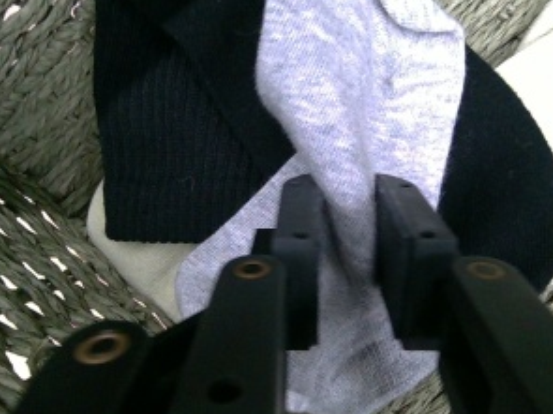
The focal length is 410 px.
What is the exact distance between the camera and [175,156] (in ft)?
0.40

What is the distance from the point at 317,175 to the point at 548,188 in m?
0.08

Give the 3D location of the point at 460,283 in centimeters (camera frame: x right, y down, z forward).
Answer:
(3.2, 1.3, 6.8)

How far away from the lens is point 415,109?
0.379 ft

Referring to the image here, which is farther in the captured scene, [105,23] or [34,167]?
[34,167]

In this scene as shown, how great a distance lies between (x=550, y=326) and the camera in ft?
0.18

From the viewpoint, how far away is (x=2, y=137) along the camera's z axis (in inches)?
5.82

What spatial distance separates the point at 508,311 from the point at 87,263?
0.12 metres

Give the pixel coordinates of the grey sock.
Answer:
[362,126]

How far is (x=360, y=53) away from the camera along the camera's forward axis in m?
0.10

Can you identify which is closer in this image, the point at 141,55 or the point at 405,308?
the point at 405,308

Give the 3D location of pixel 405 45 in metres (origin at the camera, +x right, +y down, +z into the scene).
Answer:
(0.037, -0.046, 0.113)

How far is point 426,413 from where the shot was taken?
159mm

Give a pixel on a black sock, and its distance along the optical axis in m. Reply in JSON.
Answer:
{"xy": [173, 145], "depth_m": 0.121}

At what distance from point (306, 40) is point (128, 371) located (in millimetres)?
75

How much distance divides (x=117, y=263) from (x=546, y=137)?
5.81 inches

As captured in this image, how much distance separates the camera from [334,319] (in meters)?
0.10

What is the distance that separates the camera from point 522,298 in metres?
0.06

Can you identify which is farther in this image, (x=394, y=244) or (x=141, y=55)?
(x=141, y=55)
